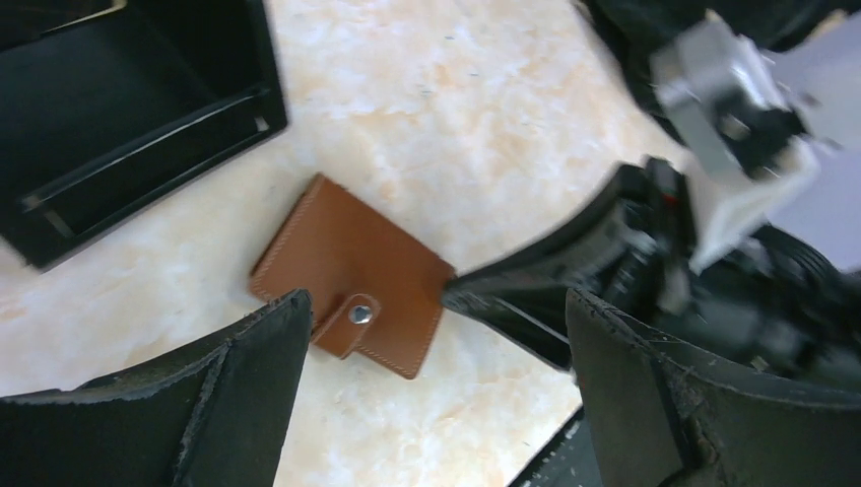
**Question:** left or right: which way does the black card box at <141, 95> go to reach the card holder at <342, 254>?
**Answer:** right

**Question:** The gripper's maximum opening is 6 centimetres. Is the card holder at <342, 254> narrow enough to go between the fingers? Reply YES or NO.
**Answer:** NO

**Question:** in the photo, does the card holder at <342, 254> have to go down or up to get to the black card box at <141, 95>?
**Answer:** up

